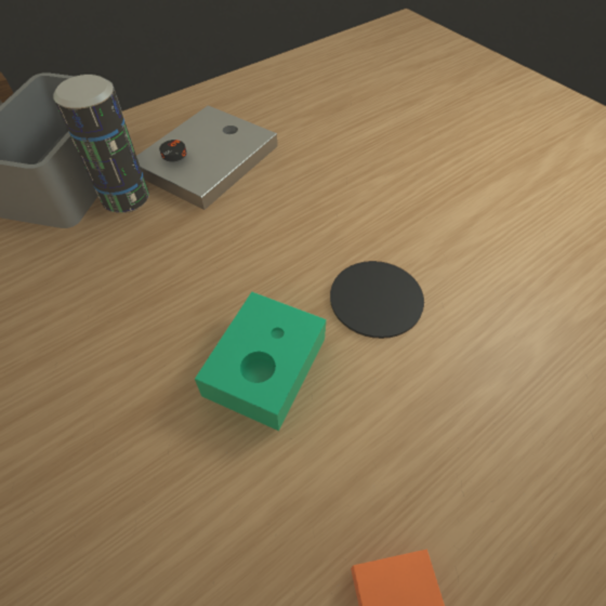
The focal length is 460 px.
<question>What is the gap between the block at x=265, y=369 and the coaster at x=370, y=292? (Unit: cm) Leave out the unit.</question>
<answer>2.4</answer>
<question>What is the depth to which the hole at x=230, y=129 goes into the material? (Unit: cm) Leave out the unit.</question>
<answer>0.9</answer>
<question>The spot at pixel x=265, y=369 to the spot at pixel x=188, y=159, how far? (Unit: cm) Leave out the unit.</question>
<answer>29.5</answer>
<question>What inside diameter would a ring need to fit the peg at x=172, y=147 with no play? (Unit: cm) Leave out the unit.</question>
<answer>3.0</answer>
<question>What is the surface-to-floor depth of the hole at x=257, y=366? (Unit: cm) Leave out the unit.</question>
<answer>1.4</answer>
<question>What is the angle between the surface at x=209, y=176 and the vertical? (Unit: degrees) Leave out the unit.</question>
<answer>90</answer>
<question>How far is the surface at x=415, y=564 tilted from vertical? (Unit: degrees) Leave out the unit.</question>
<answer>90</answer>
